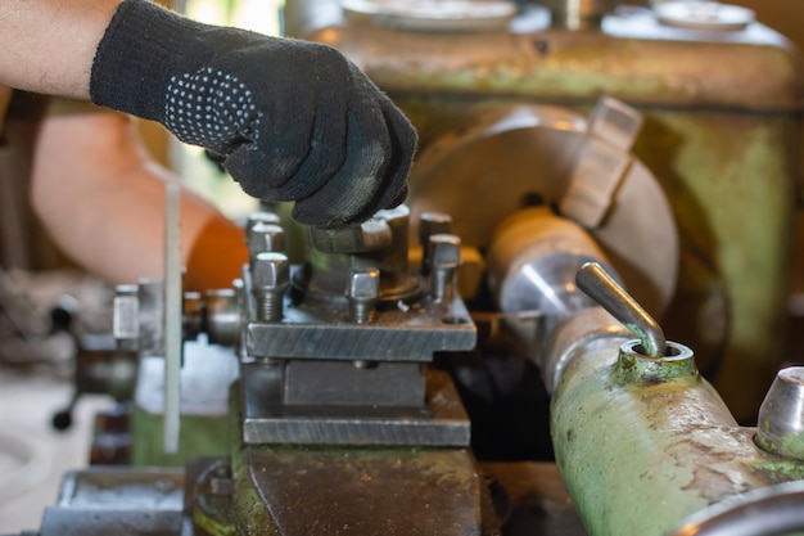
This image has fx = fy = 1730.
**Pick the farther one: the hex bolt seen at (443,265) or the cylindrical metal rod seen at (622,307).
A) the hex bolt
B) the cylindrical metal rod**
A

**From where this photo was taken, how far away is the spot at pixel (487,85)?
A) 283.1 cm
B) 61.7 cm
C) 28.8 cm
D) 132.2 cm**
D

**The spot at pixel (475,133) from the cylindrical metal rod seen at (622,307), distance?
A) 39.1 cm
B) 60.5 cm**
A

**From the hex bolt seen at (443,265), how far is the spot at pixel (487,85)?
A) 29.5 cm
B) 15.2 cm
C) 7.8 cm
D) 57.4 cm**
A

